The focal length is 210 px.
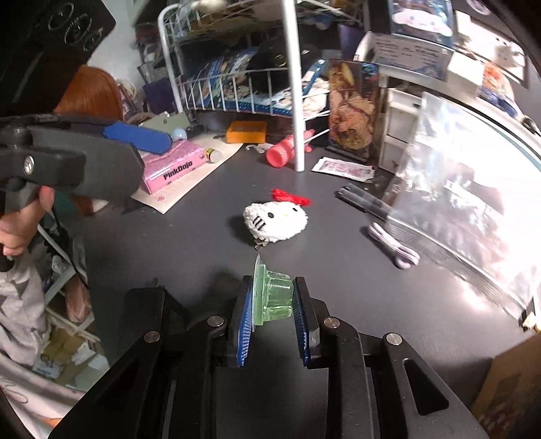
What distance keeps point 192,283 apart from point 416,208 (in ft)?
0.739

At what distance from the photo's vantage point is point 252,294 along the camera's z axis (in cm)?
10.2

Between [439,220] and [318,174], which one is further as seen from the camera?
[318,174]

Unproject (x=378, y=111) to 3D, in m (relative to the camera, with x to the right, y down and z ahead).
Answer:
(0.149, -0.162, 0.223)

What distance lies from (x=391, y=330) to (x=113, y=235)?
0.346 meters

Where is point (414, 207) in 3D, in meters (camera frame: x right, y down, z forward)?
(0.140, -0.022, 0.166)

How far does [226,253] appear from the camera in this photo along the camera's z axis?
0.198m

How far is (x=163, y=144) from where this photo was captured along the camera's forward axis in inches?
5.15

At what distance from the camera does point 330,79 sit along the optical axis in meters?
0.239

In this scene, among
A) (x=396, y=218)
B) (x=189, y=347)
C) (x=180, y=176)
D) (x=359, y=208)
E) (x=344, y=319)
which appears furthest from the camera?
(x=180, y=176)

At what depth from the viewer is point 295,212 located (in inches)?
7.36

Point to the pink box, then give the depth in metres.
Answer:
[174,162], 0.287 metres

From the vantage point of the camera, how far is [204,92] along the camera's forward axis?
341 mm

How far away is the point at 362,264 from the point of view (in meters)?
0.172

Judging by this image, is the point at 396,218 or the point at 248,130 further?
the point at 248,130

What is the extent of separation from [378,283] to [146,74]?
0.780 m

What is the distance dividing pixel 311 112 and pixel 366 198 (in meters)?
0.143

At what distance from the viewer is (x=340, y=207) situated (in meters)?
0.224
